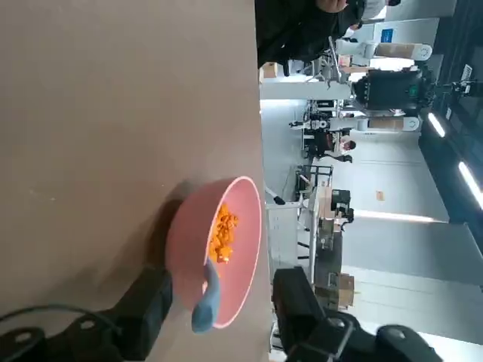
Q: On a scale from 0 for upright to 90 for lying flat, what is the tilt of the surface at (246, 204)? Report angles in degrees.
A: 15
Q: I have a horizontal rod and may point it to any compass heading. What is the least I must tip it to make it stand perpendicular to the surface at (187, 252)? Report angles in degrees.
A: 19
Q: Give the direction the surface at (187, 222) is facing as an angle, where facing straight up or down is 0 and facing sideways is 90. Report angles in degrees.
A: 71
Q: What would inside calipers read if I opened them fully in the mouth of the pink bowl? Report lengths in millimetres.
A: 127
